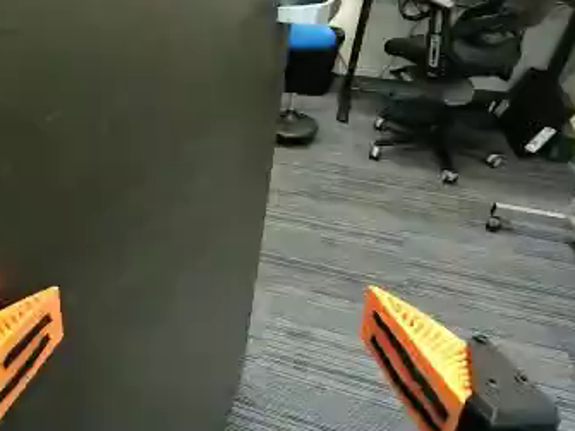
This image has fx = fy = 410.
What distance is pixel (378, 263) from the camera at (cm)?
That's 166.1 cm.
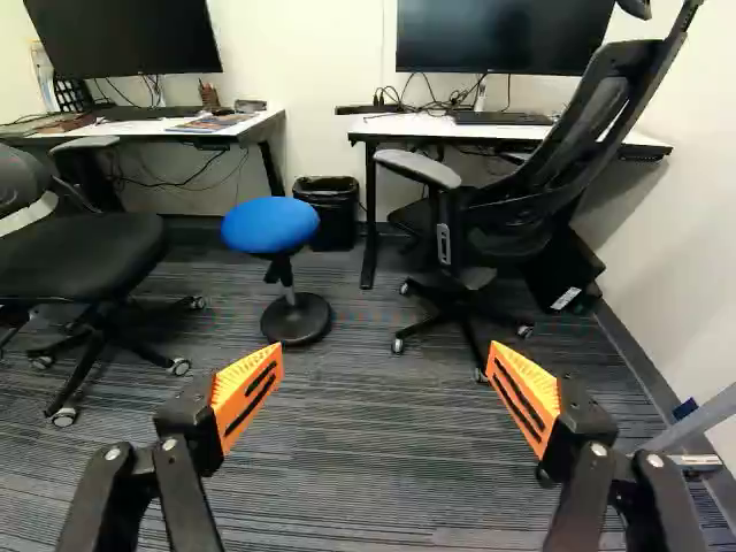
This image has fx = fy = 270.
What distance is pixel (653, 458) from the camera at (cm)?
That's 9.7 cm.
